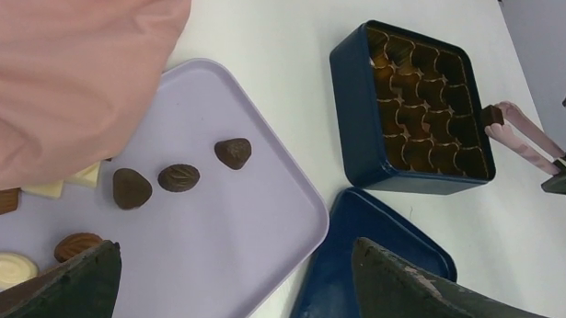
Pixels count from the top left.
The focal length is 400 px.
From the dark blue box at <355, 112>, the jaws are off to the left as seen in the photo.
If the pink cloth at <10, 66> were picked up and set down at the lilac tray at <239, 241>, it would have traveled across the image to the right.
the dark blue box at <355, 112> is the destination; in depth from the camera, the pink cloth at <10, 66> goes farther
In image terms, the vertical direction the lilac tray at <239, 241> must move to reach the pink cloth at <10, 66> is up.
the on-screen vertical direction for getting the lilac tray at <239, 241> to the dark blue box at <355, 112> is up
